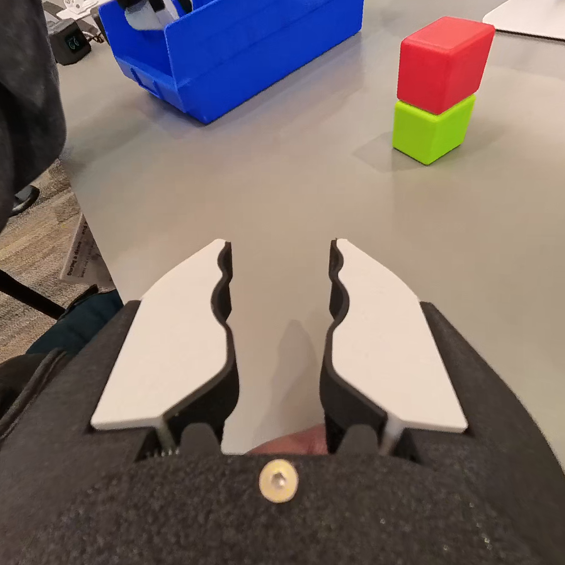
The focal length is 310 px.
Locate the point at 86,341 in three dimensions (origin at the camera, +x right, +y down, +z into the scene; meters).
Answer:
(-0.240, 0.070, 0.387)

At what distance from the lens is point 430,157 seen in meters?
0.241

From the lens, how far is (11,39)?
10.77 inches

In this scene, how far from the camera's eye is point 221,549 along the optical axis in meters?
0.044

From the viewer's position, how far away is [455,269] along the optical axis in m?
0.198

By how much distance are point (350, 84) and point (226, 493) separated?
40.3 centimetres

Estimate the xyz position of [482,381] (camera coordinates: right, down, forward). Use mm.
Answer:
(45, 22, 71)

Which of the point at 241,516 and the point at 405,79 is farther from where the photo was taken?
the point at 405,79

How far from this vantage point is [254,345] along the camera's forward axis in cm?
20.0

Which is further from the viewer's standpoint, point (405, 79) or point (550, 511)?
point (405, 79)

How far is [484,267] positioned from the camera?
194mm

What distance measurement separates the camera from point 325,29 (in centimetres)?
37.5

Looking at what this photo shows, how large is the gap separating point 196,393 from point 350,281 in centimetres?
5.7

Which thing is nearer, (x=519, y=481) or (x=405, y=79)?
(x=519, y=481)

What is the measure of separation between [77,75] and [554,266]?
0.776 meters

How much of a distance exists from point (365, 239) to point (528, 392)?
0.410 feet

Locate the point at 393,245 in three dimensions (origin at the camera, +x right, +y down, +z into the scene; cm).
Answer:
(7.8, -2.7, 21.7)

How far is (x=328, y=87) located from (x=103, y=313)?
0.395 meters

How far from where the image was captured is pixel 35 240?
5.015 feet

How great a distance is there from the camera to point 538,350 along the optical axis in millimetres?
164

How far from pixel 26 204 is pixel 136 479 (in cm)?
219.6
